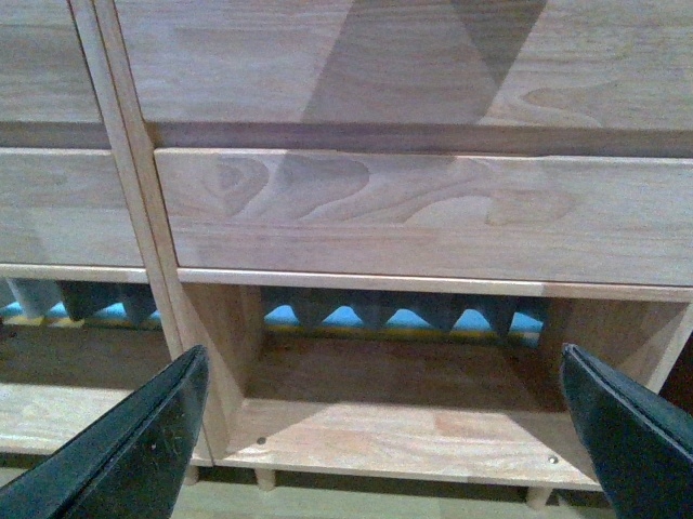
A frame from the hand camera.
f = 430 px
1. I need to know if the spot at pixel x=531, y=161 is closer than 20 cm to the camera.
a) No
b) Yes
a
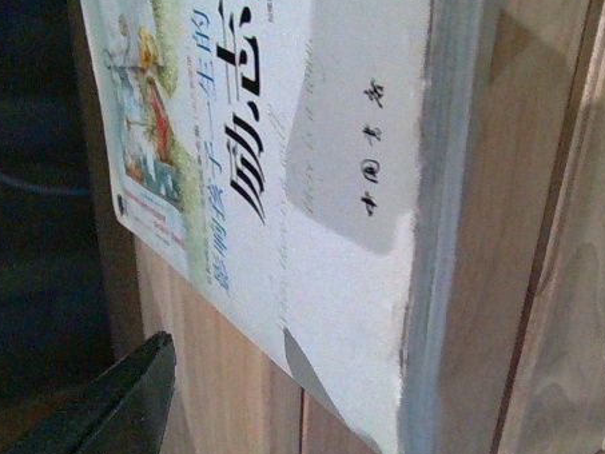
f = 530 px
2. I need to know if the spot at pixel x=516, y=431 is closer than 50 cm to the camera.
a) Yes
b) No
a
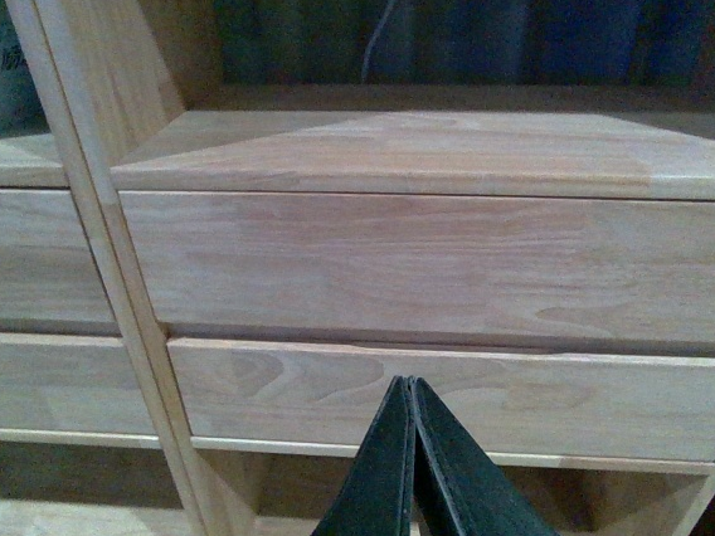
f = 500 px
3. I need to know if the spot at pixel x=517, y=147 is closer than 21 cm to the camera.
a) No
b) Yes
a
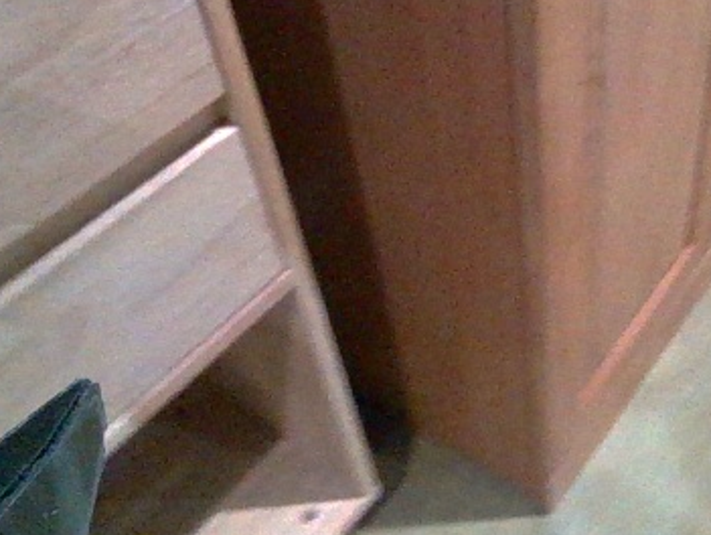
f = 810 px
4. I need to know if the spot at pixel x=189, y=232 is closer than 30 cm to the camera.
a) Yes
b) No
b
